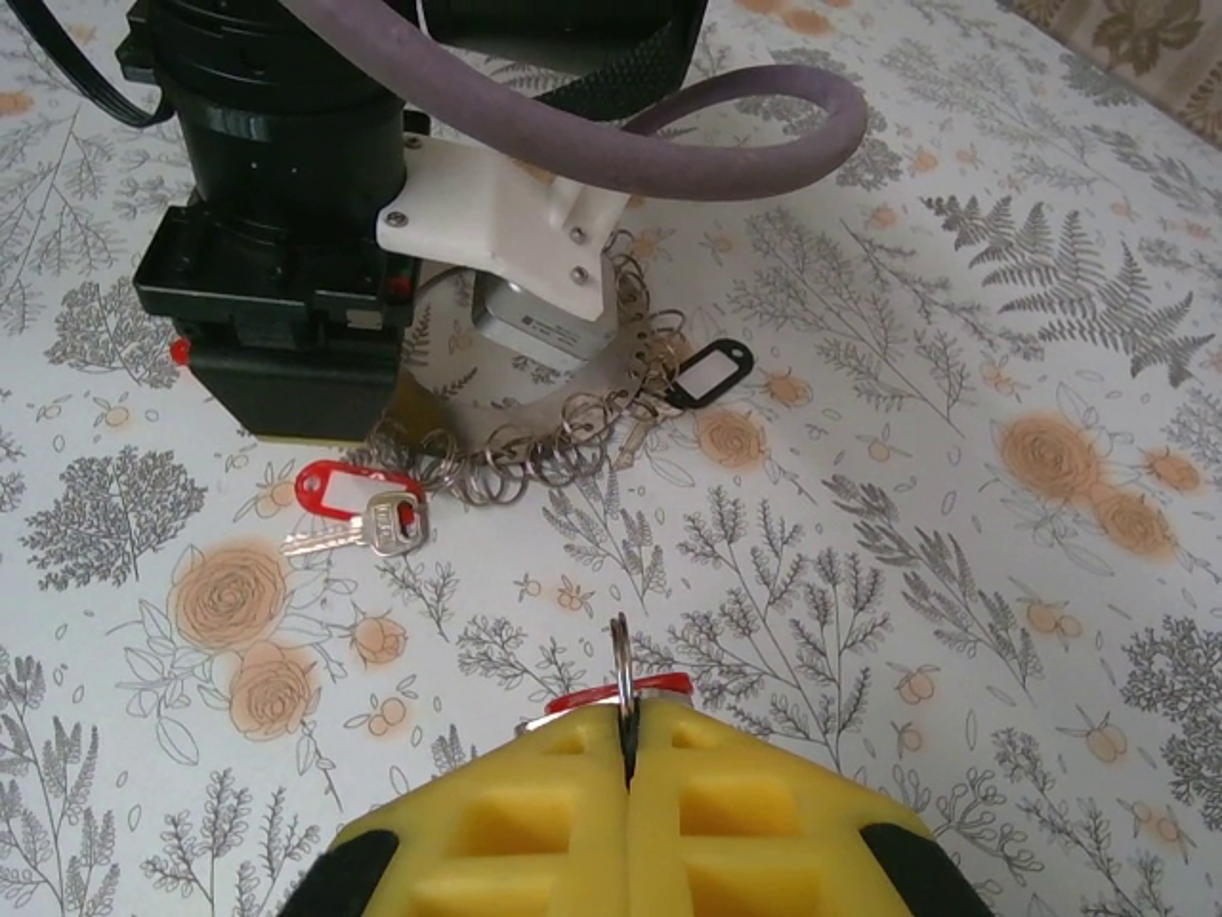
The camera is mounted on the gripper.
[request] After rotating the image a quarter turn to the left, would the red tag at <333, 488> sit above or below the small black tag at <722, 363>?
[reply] below
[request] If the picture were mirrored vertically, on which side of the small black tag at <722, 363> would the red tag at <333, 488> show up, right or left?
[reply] left
